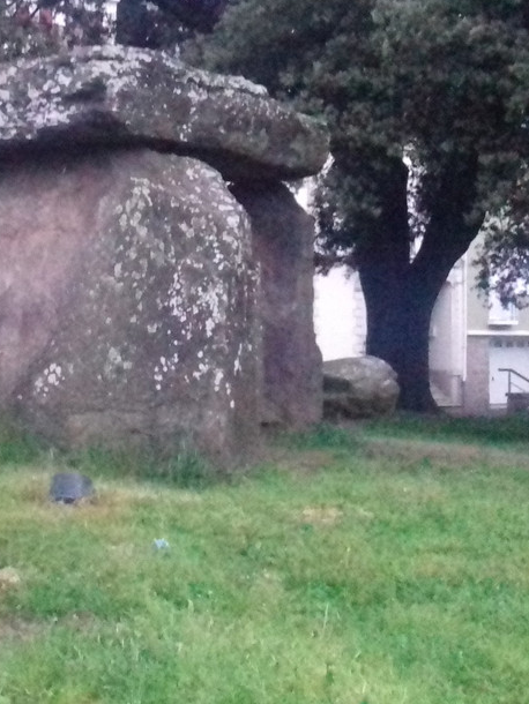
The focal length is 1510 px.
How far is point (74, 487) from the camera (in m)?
7.777
